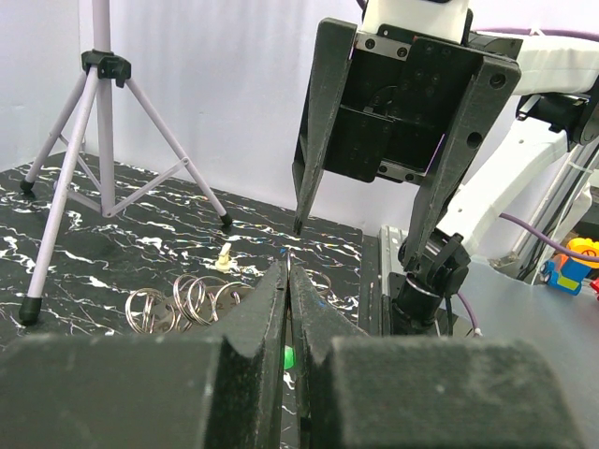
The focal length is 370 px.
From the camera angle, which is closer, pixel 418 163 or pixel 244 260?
pixel 418 163

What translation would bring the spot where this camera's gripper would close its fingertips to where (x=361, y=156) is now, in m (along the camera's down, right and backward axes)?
(-0.066, 0.049, -0.100)

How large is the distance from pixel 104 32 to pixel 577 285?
3.028ft

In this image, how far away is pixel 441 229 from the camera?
0.491m

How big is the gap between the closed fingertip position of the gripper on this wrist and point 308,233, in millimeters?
587

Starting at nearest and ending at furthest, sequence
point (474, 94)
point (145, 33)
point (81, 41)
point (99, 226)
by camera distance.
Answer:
1. point (474, 94)
2. point (99, 226)
3. point (145, 33)
4. point (81, 41)

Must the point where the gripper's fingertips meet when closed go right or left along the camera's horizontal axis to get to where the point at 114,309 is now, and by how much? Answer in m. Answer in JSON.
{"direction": "left", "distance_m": 0.220}

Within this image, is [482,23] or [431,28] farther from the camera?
[482,23]

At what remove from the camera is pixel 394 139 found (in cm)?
23.9

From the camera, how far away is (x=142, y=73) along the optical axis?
76.6cm

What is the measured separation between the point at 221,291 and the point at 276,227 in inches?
9.62

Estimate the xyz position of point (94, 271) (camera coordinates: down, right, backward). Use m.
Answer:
(0.061, -0.274, -0.505)

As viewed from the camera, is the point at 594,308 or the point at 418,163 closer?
the point at 418,163

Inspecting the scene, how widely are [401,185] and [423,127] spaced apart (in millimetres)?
561

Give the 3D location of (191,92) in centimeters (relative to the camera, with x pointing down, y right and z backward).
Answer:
(-28.3, -21.2, -76.3)

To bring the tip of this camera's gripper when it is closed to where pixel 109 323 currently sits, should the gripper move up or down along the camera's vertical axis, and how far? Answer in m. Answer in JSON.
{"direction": "down", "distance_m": 0.096}

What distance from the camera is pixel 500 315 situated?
626mm

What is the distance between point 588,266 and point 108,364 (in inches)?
35.32

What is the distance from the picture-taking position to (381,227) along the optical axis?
32.17 inches

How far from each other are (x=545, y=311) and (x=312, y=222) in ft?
1.541

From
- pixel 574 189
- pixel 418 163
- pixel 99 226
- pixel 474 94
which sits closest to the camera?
pixel 474 94

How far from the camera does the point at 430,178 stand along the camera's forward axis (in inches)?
8.60

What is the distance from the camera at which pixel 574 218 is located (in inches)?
29.67

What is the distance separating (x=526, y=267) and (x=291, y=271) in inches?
31.51

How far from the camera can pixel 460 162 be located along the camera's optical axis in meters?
0.205

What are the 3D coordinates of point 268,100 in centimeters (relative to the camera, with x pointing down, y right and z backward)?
(-25.6, -4.9, -73.9)

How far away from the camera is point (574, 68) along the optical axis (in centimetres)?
40.9
